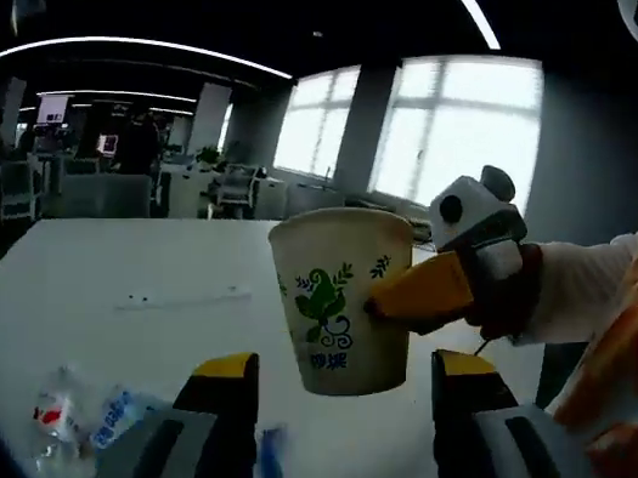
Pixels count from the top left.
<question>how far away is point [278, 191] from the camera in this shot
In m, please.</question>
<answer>3.525 m</answer>
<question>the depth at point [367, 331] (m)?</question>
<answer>0.104 m</answer>
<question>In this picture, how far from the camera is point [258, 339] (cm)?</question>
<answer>39.3 cm</answer>
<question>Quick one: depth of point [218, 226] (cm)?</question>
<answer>94.6 cm</answer>
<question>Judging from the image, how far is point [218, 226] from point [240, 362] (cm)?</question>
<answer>93.0 cm</answer>
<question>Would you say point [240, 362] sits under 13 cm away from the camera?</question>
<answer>Yes</answer>
